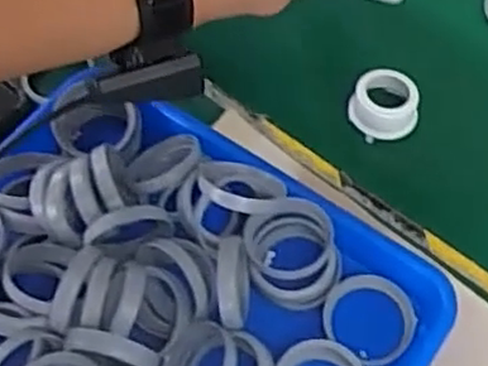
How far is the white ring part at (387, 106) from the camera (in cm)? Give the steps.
Edges: (383, 68), (383, 141)
Physical size ≈ 5.8 cm
Apparent size = 141 - 68 = 73 px
Focal length ≈ 810 px
Distance = focal length · physical size / apparent size = 810 · 5.8 / 73 = 64.4 cm
